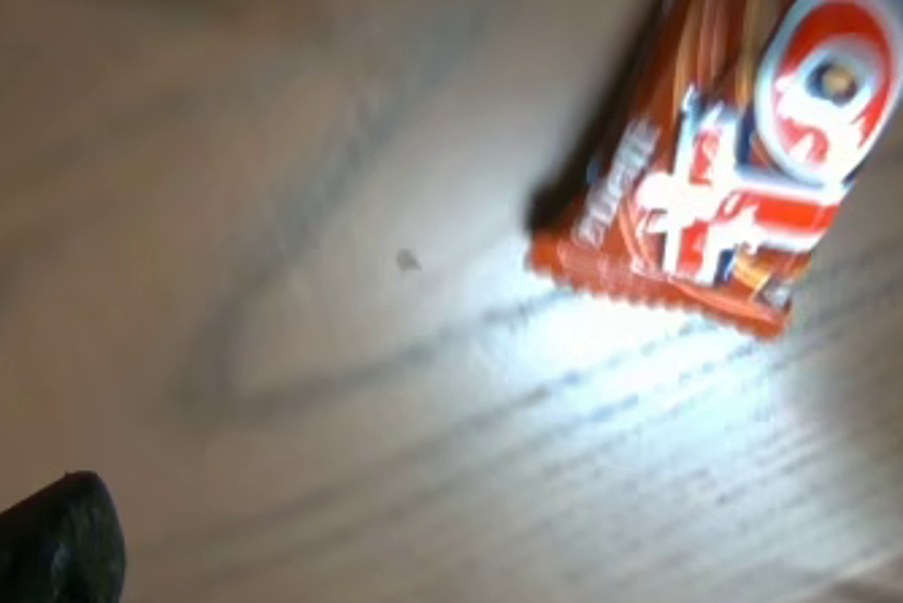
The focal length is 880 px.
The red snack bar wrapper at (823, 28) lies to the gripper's right.
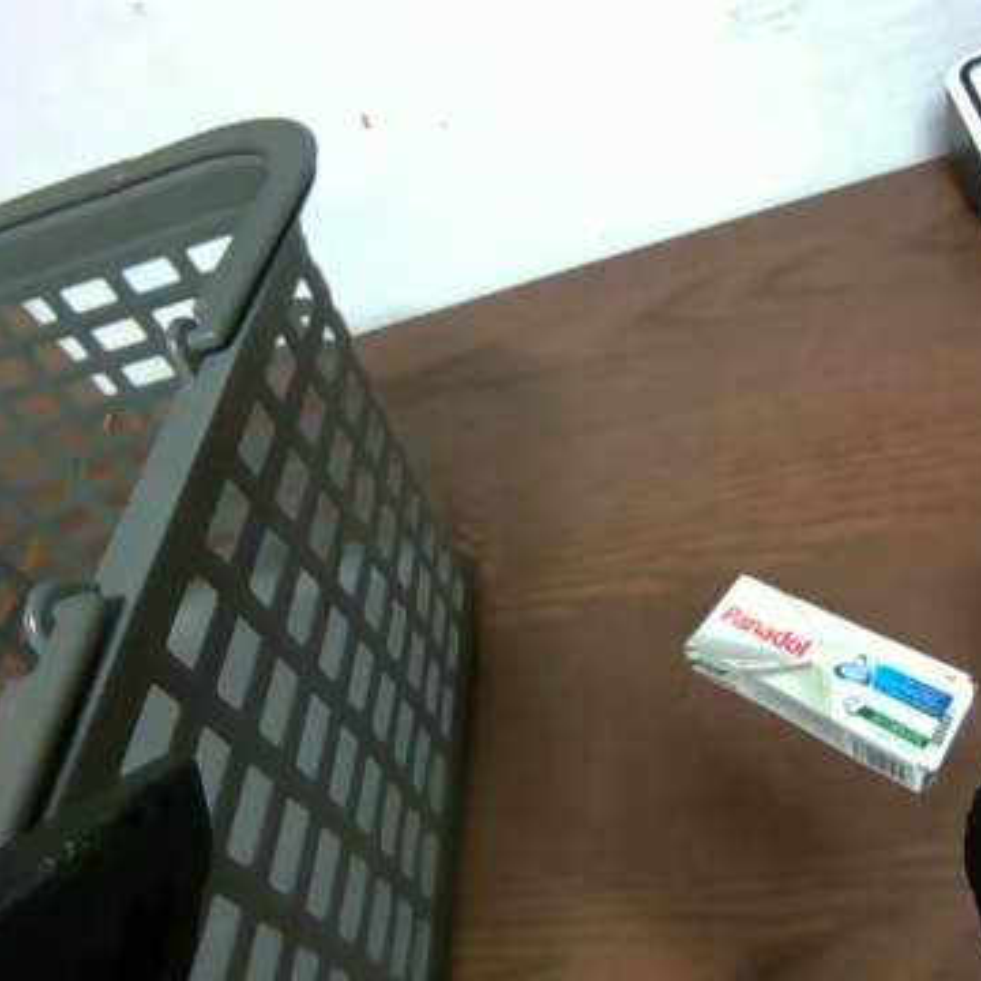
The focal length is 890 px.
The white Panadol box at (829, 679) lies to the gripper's right.
